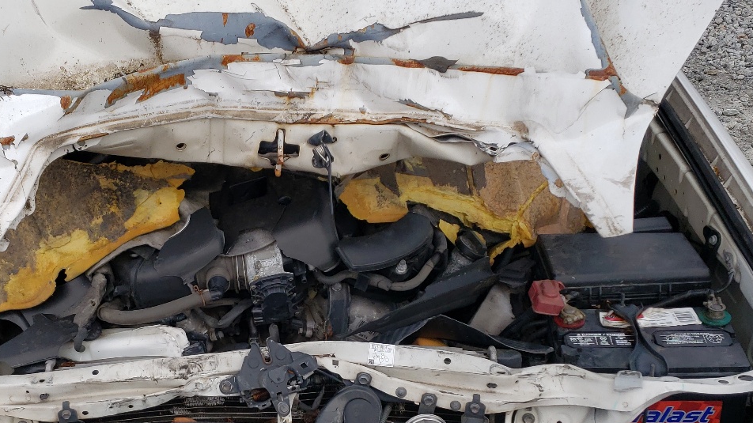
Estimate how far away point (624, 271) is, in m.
1.67
